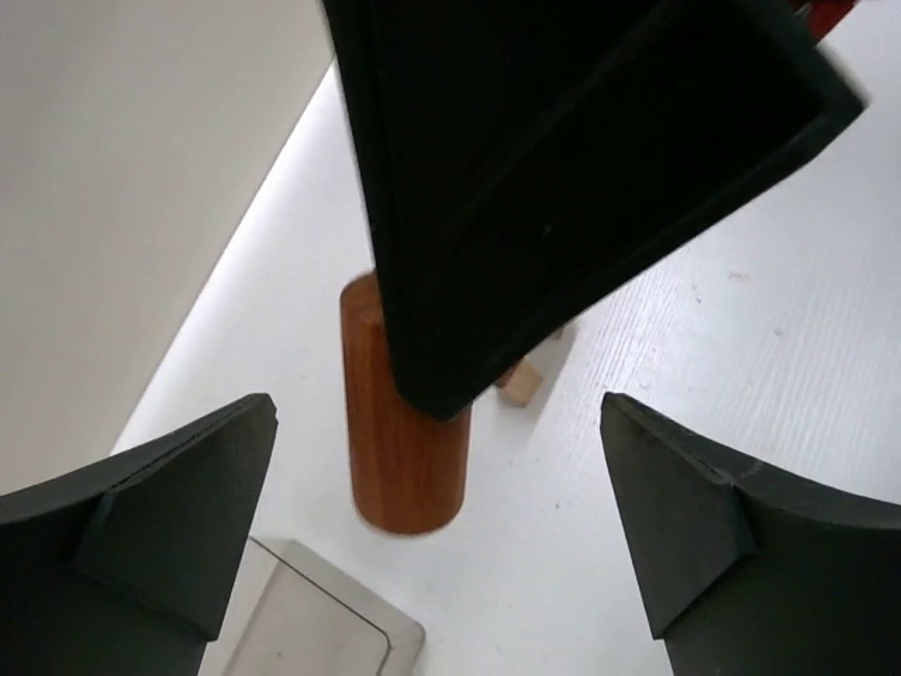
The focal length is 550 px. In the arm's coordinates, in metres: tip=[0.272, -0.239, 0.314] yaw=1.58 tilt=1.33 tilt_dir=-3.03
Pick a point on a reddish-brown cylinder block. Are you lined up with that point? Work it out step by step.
Reddish-brown cylinder block: at (408, 457)
Going straight down, the gripper lands at: (432, 405)
Gap right in the image ≈ 0.004 m
Gap up in the image ≈ -0.019 m
Image right, in the arm's axes = (cos(yaw), sin(yaw)) = (cos(1.58), sin(1.58)) = (-0.009, 1.000)
Image up, in the arm's axes = (-sin(yaw), cos(yaw)) = (-1.000, -0.009)
Move = gap right × image right + gap up × image up = 0.004 × (-0.009, 1.000) + (-0.019) × (-1.000, -0.009) = (0.019, 0.004) m
Goal = tip + move = (0.272, -0.239) + (0.019, 0.004) = (0.291, -0.235) m
Distance to move = √(0.019² + 0.004²) = 0.019 m
Lined up (within 0.02 m)? 0.019 < 0.02, so yes
